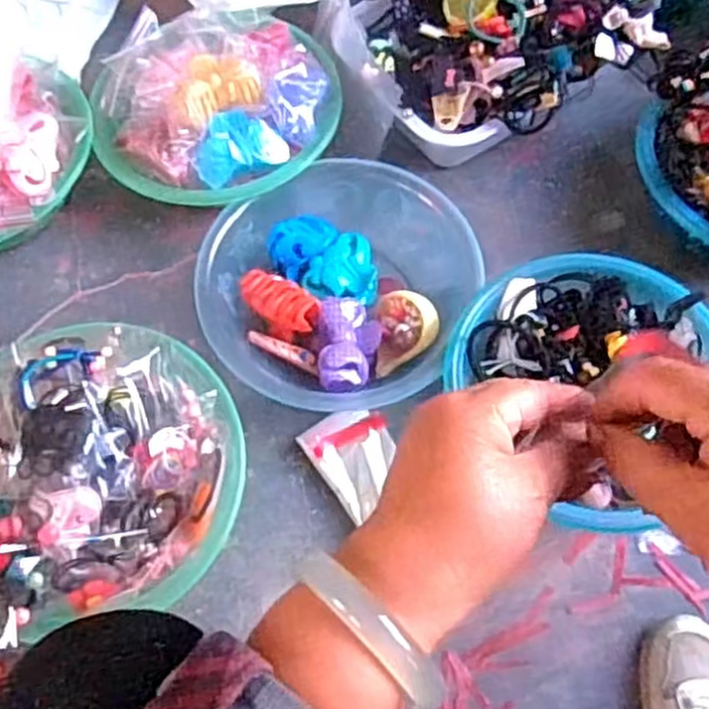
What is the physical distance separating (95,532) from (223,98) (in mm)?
389

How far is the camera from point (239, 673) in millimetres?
270

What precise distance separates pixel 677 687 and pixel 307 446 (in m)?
0.397

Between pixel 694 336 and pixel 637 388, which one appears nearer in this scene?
pixel 637 388

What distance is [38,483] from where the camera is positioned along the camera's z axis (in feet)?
1.824

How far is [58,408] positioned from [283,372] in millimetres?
188

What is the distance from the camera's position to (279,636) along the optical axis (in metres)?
0.281

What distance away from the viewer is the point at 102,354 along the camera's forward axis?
1.967ft

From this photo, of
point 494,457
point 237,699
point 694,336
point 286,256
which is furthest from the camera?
point 286,256

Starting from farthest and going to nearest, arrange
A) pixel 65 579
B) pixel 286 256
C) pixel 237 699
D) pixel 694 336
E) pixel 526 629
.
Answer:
pixel 526 629 > pixel 286 256 > pixel 694 336 > pixel 65 579 > pixel 237 699

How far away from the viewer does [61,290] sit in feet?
2.414

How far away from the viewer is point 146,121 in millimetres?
713

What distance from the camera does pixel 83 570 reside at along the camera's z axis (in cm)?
55.0

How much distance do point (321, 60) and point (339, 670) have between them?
624mm

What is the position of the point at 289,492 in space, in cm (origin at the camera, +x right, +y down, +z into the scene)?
(-5.5, 11.4, 65.2)

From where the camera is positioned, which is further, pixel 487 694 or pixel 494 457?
pixel 487 694

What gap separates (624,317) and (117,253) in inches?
18.63

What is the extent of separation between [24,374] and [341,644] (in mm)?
402

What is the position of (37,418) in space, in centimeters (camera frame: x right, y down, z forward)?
(-23.1, 4.6, 56.4)

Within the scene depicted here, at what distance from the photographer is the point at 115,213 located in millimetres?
768

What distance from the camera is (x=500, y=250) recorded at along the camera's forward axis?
76.6cm

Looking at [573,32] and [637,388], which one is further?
[573,32]

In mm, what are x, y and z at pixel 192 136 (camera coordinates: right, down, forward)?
(-148, -198, 696)
